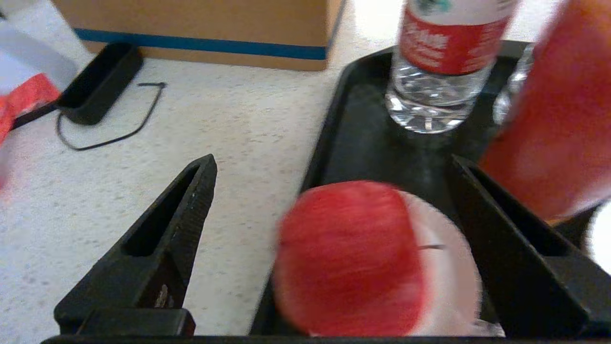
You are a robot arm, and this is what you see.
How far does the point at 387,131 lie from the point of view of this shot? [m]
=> 0.255 m.
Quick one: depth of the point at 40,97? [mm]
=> 300 mm.
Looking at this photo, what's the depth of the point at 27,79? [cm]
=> 29.5 cm.
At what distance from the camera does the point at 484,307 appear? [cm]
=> 17.5 cm.
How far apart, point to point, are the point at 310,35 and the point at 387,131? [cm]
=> 11.5 cm.
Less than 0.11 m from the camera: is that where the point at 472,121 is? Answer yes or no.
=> No.
